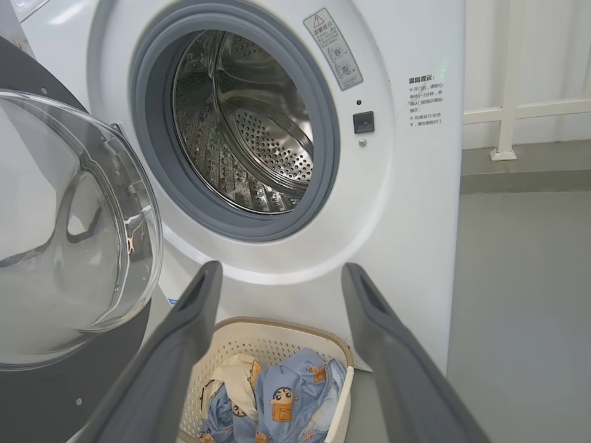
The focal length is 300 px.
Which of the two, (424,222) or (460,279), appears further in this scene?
(460,279)

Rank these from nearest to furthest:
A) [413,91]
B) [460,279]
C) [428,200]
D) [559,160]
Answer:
[413,91], [428,200], [460,279], [559,160]

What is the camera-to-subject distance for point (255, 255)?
20.14 inches

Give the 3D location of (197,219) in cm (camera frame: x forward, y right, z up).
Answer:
(51.2, -17.0, 0.2)

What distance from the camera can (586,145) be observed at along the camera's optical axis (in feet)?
3.152

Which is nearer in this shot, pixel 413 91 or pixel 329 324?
pixel 413 91

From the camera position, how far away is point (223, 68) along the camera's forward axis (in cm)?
63.6

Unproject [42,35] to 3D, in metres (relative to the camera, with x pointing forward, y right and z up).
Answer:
(0.398, -0.367, 0.273)

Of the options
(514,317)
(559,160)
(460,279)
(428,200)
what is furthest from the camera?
(559,160)

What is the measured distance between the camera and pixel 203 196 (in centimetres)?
52.6

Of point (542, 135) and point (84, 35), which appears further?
point (542, 135)

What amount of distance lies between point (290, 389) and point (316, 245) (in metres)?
0.212

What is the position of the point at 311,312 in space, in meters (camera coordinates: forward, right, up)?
(0.509, 0.025, -0.153)

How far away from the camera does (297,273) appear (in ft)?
1.616

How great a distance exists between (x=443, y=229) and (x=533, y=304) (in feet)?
1.458

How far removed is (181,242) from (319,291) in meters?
0.268

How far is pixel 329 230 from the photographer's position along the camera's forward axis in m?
0.430

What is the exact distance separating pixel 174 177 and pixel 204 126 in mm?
226

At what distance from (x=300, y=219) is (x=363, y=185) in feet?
0.343

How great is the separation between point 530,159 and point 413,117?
901 millimetres

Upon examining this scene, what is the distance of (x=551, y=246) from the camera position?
2.481 feet

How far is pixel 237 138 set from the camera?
0.747m

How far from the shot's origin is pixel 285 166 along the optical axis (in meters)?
0.763
